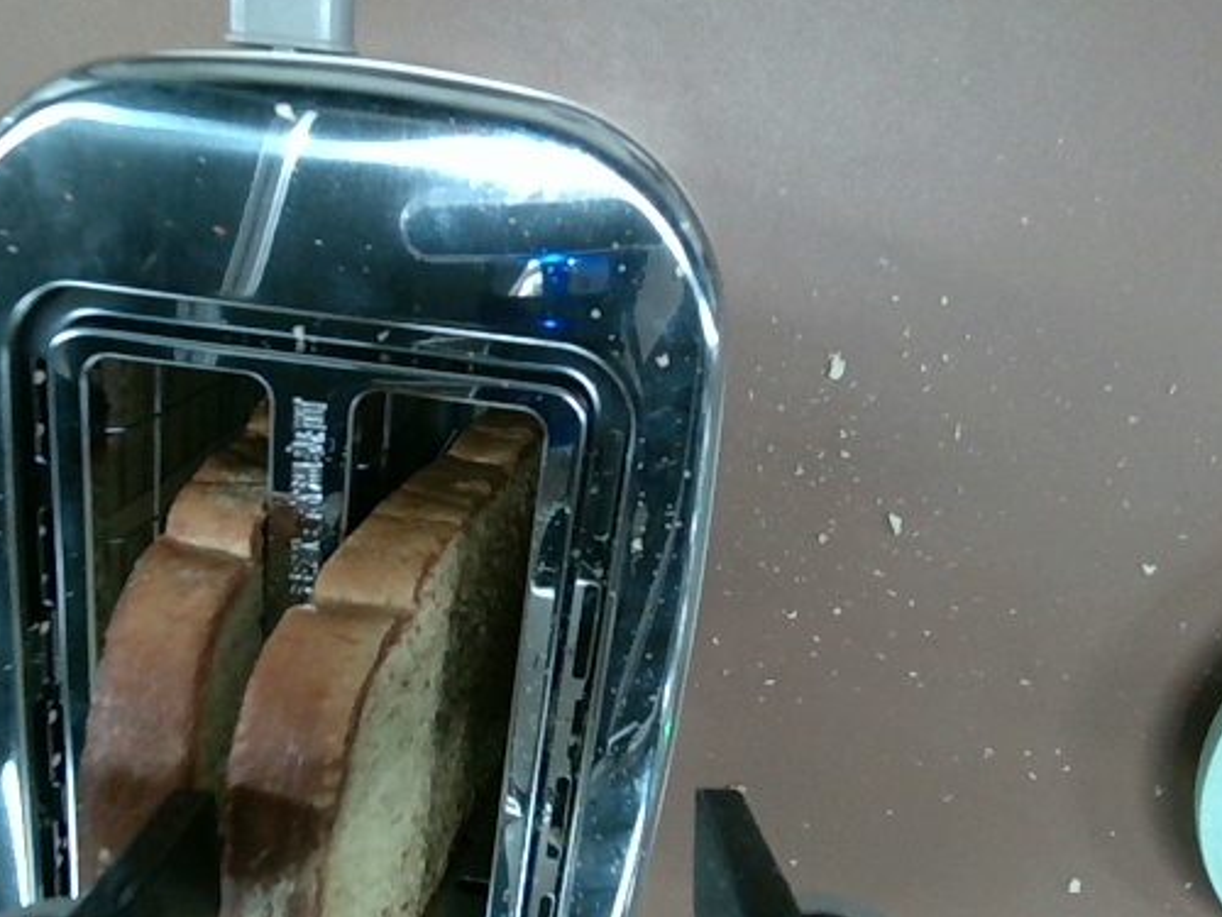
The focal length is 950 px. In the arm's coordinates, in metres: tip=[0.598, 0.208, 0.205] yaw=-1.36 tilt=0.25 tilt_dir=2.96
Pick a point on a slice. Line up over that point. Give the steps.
Slice: pixel (380, 690)
Spot straight below the gripper: (495, 655)
Offset right in the picture ≈ -0.013 m
Offset up in the picture ≈ 0.025 m (as if seen from straight overhead; perspective puts the point's pixel below the landing spot)
Picture right, in the arm's axes = (cos(yaw), sin(yaw)) = (cos(-1.36), sin(-1.36)) = (0.209, -0.978)
Picture up, in the arm's axes = (-sin(yaw), cos(yaw)) = (0.978, 0.209)
Move = offset right × picture right + offset up × picture up = -0.013 × (0.209, -0.978) + 0.025 × (0.978, 0.209) = (0.022, 0.018) m
Target = tip + move = (0.598, 0.208) + (0.022, 0.018) = (0.620, 0.226) m
Length of the move = √(0.022² + 0.018²) = 0.028 m
Lined up already (within 0.02 m)? 0.028 ≥ 0.02, so no
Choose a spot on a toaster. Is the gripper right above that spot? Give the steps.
Toaster: pixel (304, 233)
Spot straight below the gripper: (495, 655)
Offset right in the picture ≈ -0.028 m
Offset up in the picture ≈ 0.098 m
Picture right, in the arm's axes = (cos(yaw), sin(yaw)) = (cos(-1.36), sin(-1.36)) = (0.209, -0.978)
Picture up, in the arm's axes = (-sin(yaw), cos(yaw)) = (0.978, 0.209)
Move = offset right × picture right + offset up × picture up = -0.028 × (0.209, -0.978) + 0.098 × (0.978, 0.209) = (0.090, 0.048) m
Target = tip + move = (0.598, 0.208) + (0.090, 0.048) = (0.688, 0.256) m
Length of the move = √(0.090² + 0.048²) = 0.102 m
Lined up (within 0.02 m)? 0.102 ≥ 0.02, so no
